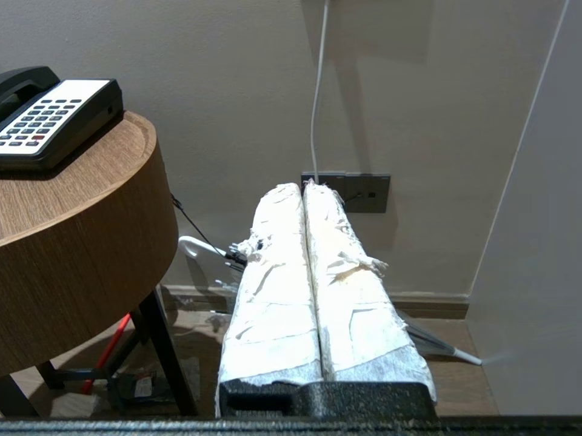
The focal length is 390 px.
[request] From where this photo was taken, how far away is the surface at column 443, row 36?
[reply] 62.1 cm.
[request] distance from camera to the surface at column 348, row 278?
[reply] 8.5 cm.
[request] How much farther from the viewer is the surface at column 437, row 232 than the surface at column 333, row 40?
[reply] 22.7 cm.
[request] Report the depth value at the surface at column 247, row 191.
[reply] 81.5 cm.
[request] Tell me: the surface at column 291, row 176 or the surface at column 498, row 82, which is nearer the camera?
[reply] The surface at column 498, row 82.
[request] The surface at column 498, row 82 from the surface at column 333, row 40, distance?
[reply] 28.2 cm.
